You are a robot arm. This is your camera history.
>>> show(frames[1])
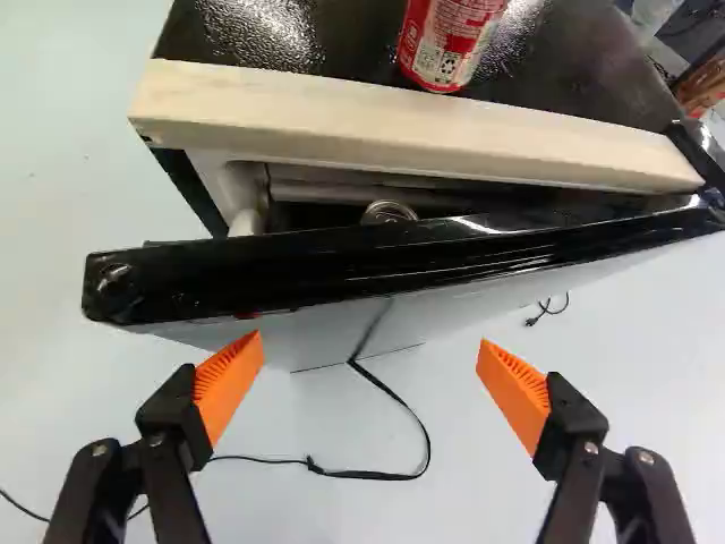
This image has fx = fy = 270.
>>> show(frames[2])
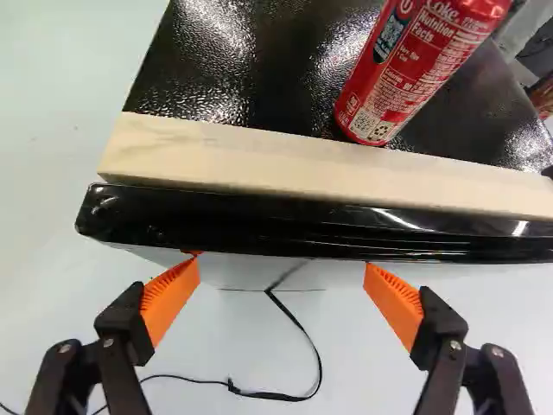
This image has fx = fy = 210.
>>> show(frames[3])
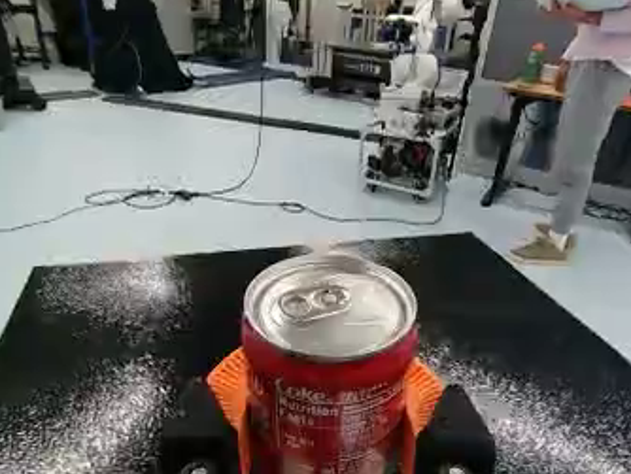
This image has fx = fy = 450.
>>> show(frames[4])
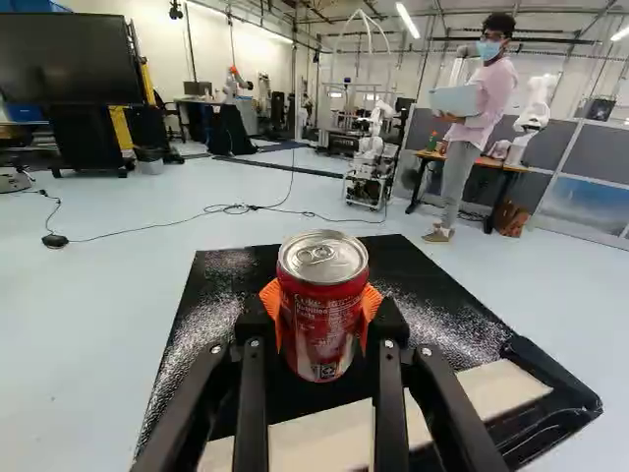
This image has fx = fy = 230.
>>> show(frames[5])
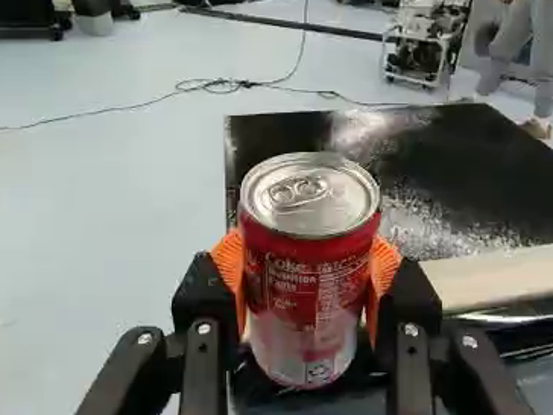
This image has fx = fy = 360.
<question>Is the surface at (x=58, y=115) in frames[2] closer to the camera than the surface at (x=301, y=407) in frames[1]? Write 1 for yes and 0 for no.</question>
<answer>0</answer>
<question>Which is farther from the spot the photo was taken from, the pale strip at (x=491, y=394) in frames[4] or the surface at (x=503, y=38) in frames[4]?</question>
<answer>The surface at (x=503, y=38) in frames[4].</answer>
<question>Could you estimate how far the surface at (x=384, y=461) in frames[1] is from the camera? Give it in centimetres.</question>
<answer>82.6cm.</answer>
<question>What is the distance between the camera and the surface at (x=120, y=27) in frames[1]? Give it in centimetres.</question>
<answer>118.3cm.</answer>
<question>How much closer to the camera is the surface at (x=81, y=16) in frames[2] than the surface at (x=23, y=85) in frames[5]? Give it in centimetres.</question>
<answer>150.7cm.</answer>
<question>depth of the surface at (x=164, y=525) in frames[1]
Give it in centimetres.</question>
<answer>7.7cm.</answer>
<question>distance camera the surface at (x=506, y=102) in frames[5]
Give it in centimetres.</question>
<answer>259.4cm.</answer>
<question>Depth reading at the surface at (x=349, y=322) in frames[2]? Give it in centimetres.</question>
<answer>90.7cm.</answer>
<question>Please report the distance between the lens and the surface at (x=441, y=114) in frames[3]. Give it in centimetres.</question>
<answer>285.4cm.</answer>
